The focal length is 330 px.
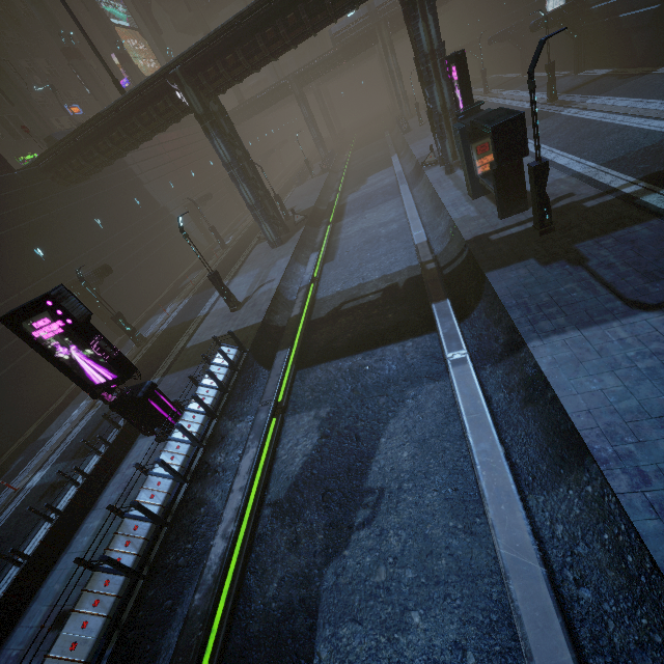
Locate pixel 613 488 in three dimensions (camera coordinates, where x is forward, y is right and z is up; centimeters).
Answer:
(552, 468, -259)

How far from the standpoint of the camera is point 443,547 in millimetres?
6848

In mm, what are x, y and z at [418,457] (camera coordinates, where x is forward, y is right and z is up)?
(8617, 2249, -3245)

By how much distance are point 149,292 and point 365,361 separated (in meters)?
24.9

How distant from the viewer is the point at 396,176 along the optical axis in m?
28.4

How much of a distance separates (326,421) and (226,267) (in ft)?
68.3

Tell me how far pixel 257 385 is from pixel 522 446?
9.60 meters

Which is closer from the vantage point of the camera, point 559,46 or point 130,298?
point 130,298

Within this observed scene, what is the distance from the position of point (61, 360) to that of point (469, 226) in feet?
53.2

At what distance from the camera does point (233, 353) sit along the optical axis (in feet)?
47.1

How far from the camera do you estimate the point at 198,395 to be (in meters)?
12.3

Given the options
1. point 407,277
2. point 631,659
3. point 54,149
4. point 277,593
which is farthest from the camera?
point 54,149

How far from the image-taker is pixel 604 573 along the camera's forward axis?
5332 mm

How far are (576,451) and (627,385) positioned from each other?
1.75 meters

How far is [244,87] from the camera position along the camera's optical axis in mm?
70188

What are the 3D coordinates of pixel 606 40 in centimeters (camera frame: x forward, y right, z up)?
(2442, 2019, 2141)

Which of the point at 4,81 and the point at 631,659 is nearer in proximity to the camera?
the point at 631,659

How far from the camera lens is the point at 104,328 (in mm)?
24672

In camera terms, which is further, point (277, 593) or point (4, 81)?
point (4, 81)

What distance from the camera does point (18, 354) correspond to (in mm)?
19172

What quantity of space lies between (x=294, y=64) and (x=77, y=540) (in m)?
80.6

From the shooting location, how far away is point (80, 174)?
2378cm

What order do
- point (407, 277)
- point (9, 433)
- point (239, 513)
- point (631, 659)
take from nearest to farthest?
point (631, 659) → point (239, 513) → point (407, 277) → point (9, 433)
